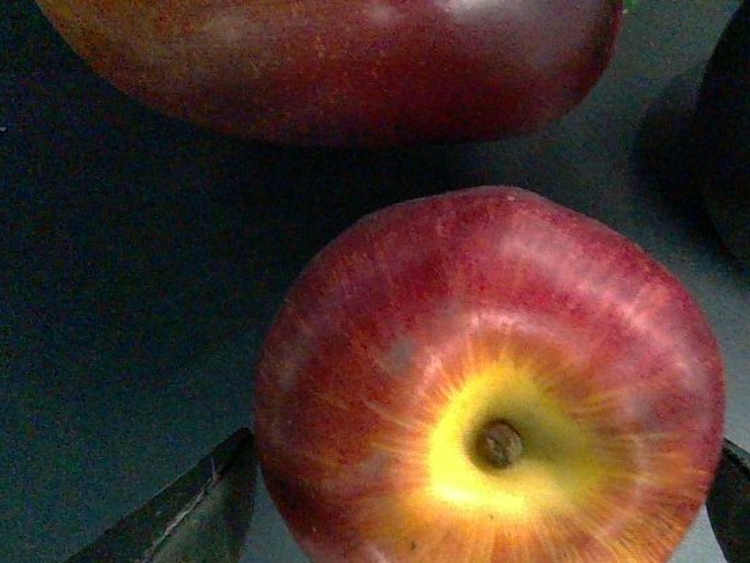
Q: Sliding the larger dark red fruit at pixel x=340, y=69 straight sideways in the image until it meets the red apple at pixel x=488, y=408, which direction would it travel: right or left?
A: Right
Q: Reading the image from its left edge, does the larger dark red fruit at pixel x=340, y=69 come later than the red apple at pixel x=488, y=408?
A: No
